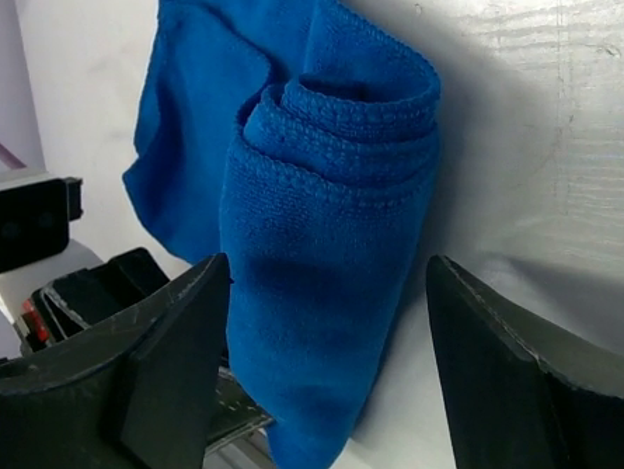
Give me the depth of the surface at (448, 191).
0.163 metres.
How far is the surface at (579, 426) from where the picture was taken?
0.060 metres.
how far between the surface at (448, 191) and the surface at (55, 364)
0.118 metres.
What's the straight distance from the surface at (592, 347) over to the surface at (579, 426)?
0.033 metres.
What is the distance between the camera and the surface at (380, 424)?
0.218 metres.
